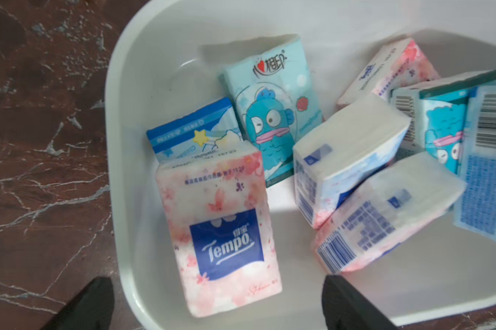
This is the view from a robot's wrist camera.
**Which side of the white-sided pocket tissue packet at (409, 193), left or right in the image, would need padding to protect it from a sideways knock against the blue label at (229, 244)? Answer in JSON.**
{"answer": "left"}

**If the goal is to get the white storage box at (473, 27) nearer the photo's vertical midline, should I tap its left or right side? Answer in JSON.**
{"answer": "right"}

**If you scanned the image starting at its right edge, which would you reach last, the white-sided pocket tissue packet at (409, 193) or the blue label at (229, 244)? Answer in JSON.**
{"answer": "the blue label"}

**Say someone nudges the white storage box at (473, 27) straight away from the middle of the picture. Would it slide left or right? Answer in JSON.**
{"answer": "right"}

